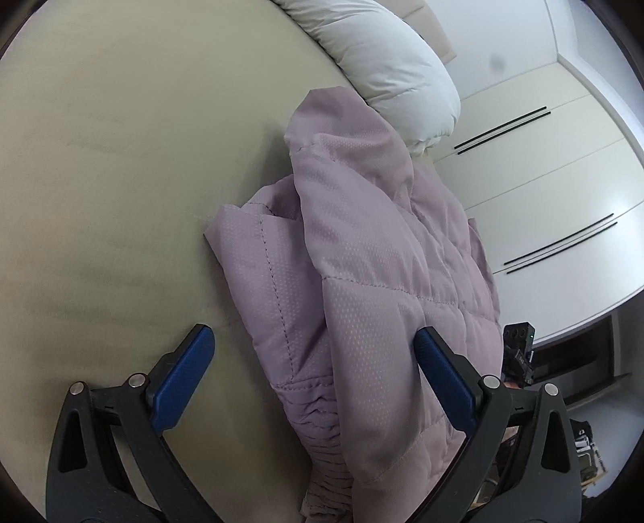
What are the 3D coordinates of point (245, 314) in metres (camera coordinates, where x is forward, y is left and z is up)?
(0.116, 0.033, -0.026)

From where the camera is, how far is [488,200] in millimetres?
1443

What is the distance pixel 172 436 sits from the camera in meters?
0.08

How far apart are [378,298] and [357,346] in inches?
0.98

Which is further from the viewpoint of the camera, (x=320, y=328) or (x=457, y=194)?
(x=457, y=194)

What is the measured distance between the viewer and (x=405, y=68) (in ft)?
1.34

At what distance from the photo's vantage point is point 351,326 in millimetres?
97

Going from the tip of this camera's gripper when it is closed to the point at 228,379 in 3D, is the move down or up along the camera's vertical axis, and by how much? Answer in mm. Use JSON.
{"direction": "down", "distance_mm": 28}

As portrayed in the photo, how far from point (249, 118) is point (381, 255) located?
0.16 metres

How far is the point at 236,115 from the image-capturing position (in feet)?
0.58

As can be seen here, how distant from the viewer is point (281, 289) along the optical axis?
0.12m

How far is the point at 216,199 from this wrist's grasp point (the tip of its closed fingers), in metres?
0.10

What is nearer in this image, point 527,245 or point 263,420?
point 263,420

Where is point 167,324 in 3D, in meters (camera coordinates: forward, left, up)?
(0.101, 0.069, -0.030)

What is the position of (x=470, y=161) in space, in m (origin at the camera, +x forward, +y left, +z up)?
(1.561, -1.211, 0.772)

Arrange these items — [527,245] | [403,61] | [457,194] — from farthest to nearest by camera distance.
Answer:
[457,194], [527,245], [403,61]

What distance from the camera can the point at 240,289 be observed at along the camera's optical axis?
115 millimetres

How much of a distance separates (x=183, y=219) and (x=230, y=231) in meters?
0.03

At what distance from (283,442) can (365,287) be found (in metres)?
0.11

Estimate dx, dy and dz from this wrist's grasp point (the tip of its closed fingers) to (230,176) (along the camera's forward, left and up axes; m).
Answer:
(0.024, 0.056, 0.091)

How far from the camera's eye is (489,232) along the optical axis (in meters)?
1.42

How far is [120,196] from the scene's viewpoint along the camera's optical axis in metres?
0.10

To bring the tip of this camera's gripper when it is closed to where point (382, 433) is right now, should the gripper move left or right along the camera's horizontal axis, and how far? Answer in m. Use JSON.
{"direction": "right", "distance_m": 0.031}

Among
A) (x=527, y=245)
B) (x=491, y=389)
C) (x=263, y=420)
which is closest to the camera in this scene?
(x=491, y=389)

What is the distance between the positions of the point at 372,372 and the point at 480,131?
2239 mm

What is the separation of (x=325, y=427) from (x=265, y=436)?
0.04 metres
